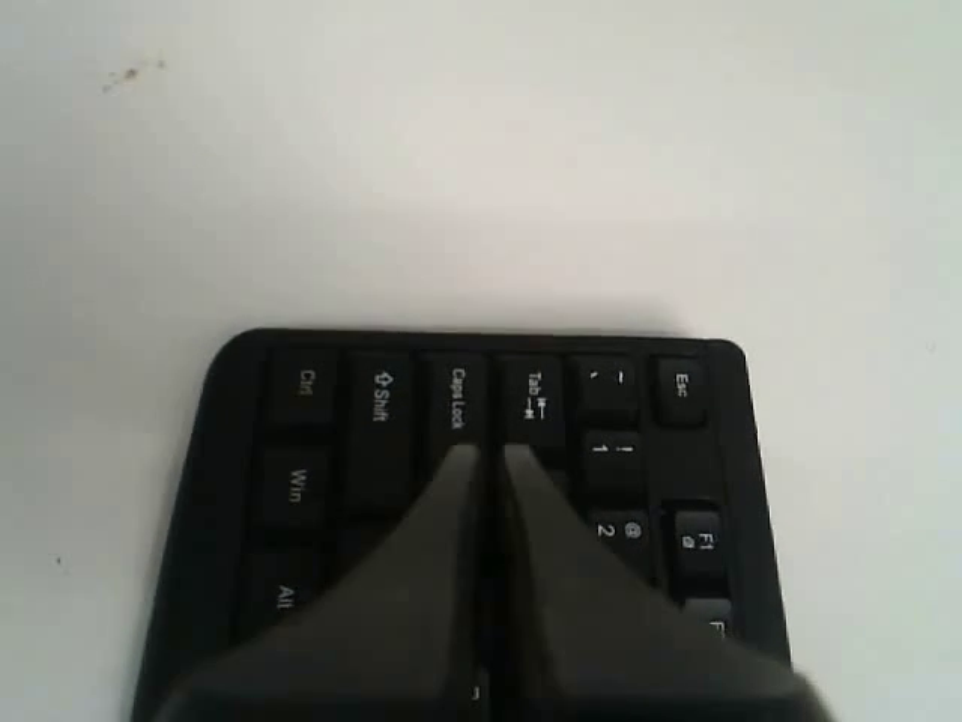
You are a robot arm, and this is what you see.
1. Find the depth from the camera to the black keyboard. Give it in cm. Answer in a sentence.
That's 17.3 cm.
